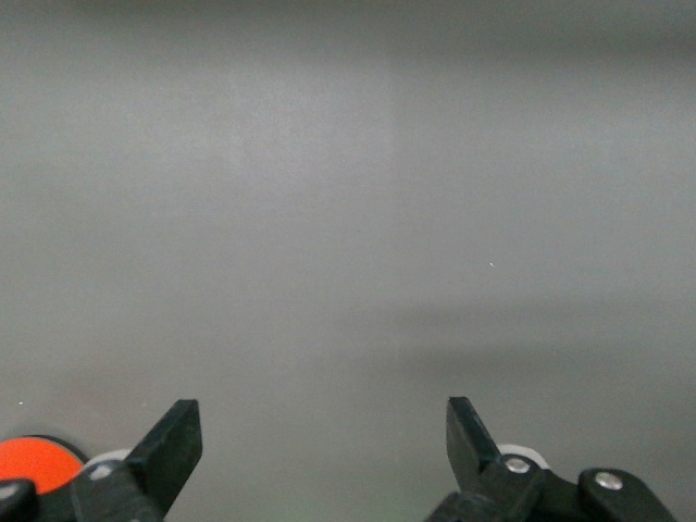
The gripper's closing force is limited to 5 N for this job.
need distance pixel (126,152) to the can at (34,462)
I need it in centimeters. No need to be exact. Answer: 47 centimeters
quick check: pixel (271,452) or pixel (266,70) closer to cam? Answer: Pixel (266,70), by the look of it.
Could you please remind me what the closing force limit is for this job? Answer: 5 N
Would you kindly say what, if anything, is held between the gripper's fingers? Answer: Nothing is held between the gripper's fingers.
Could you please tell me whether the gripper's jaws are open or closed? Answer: The gripper's jaws are open, with a wide gap between them.
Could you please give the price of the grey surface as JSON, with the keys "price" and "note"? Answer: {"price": null, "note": "The price can't be told from the photo."}
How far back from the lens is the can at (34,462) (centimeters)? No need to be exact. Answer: About 61 centimeters from the camera.
